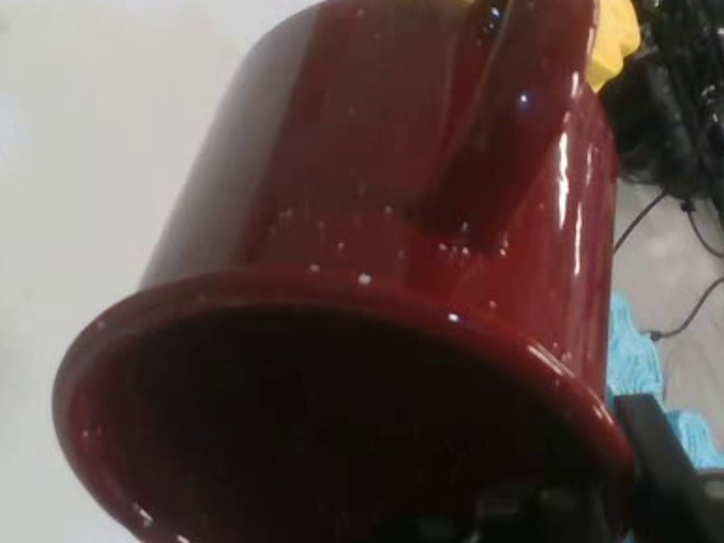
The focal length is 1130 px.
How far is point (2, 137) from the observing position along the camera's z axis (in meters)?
0.37

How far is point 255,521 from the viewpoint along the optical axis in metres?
0.21

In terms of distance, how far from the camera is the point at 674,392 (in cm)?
177.0

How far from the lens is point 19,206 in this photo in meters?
0.37

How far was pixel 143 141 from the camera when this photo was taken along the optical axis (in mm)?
415

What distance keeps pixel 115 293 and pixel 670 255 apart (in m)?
1.66

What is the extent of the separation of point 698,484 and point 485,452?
7.4 cm

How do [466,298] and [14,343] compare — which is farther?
[14,343]

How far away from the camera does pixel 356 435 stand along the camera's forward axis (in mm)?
222

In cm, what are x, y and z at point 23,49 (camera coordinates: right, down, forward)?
(-11.5, -7.5, 39.0)

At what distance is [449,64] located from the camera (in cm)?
17.7

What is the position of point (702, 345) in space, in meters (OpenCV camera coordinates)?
(0.573, 0.125, 1.893)

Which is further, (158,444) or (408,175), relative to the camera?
(158,444)

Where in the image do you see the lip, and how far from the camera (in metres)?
[590,405], 0.151 metres

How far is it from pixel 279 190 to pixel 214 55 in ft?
1.02

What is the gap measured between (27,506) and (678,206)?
1.81 meters

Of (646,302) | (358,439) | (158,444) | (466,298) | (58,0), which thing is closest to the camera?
(466,298)

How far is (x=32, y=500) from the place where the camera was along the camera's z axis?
336mm
